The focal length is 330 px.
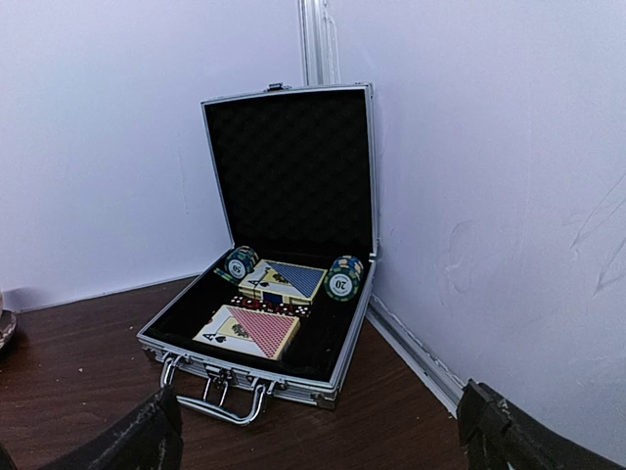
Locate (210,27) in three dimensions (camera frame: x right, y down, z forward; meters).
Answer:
(-0.147, -0.280, 0.381)

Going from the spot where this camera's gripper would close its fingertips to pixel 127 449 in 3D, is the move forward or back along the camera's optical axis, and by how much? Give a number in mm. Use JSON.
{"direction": "back", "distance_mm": 33}

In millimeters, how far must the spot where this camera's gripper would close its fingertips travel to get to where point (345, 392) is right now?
191

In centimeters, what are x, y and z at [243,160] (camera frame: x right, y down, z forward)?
(-9.3, -9.0, 40.0)

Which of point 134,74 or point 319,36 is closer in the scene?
point 134,74

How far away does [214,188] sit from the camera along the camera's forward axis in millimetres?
461

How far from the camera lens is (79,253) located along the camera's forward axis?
41.1 cm

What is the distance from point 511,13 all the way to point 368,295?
0.299 meters

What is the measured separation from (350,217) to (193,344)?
0.753 feet

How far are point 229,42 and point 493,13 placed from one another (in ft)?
1.137

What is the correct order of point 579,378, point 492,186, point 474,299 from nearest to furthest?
1. point 579,378
2. point 492,186
3. point 474,299

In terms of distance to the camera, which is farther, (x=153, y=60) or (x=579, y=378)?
(x=153, y=60)

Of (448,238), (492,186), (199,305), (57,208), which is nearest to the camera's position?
(492,186)

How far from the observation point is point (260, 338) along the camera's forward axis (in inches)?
11.66

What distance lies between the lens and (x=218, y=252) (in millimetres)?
494

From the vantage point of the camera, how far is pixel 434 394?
248 mm

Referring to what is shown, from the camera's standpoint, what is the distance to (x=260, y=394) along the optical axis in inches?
9.32

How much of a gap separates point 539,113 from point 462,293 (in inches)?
7.05

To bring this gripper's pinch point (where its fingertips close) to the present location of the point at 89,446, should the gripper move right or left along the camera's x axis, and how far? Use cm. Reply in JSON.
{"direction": "left", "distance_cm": 5.4}

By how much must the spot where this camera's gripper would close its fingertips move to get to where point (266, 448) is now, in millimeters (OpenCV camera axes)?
(-40, 109, 120)

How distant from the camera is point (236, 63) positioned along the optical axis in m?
0.412

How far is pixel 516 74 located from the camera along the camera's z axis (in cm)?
18.3

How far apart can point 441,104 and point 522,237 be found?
13.4 centimetres

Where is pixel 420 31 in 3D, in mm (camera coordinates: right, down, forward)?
(95, -185, 258)

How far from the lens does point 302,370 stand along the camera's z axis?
0.812 ft

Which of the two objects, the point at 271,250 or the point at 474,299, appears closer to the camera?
the point at 474,299

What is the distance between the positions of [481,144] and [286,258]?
27.7cm
